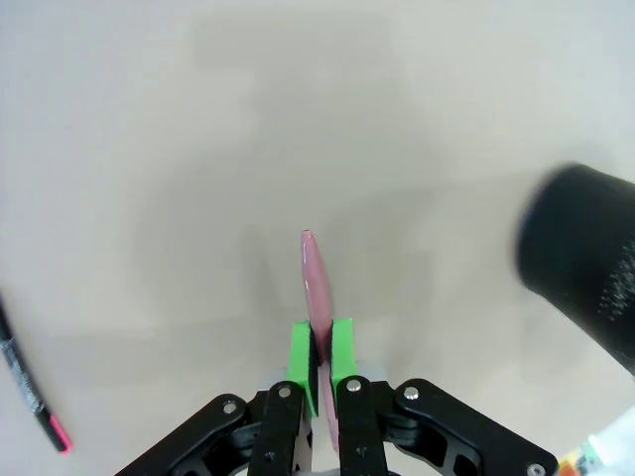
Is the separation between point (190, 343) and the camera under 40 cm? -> yes
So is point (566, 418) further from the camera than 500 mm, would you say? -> no
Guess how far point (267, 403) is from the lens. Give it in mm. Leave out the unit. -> 98
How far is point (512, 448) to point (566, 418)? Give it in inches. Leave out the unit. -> 11.7
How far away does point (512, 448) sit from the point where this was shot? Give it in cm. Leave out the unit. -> 7.4
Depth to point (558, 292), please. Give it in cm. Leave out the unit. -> 15.1
